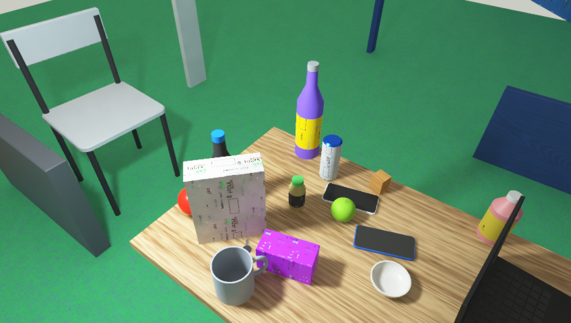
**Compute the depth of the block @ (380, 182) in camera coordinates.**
978 mm

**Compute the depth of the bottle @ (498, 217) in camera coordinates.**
833 mm

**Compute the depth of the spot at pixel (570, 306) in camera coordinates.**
760 mm

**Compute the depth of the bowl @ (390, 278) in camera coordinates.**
810 mm

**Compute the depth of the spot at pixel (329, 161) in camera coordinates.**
991 mm

